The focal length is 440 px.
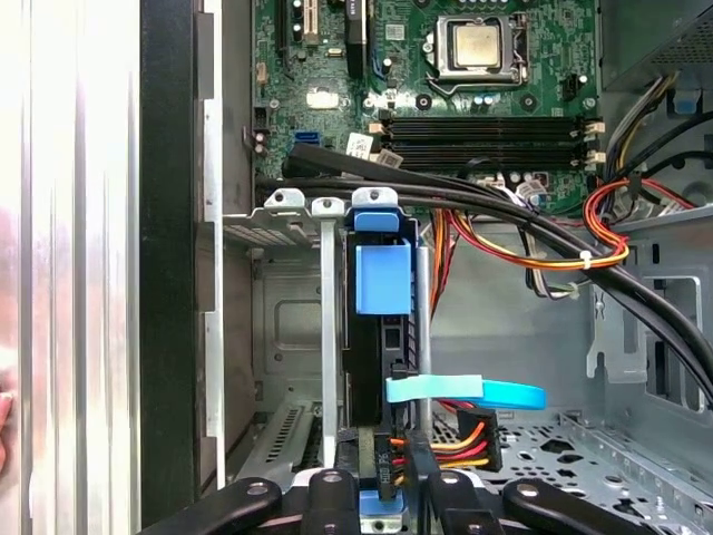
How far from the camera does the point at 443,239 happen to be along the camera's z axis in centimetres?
24.6

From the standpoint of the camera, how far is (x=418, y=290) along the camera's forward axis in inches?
7.00

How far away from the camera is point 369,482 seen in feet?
0.532

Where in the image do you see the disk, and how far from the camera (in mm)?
(380, 336), 171 mm

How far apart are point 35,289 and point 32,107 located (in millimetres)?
135

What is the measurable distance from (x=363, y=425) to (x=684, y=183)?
30.8 cm

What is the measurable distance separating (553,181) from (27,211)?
38.3 centimetres

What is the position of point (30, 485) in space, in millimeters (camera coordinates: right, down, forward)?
(-236, 154, 316)

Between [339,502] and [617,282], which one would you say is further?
[617,282]

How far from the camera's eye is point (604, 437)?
0.956ft

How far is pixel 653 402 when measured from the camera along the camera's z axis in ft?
0.860

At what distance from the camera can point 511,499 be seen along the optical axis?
3.89 inches

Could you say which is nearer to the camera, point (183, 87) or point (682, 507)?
point (183, 87)

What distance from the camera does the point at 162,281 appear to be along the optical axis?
0.490 ft

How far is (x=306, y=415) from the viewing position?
0.933 feet

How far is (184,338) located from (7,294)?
0.861 feet

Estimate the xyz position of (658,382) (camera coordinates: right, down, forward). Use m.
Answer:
(0.217, 0.079, 0.313)
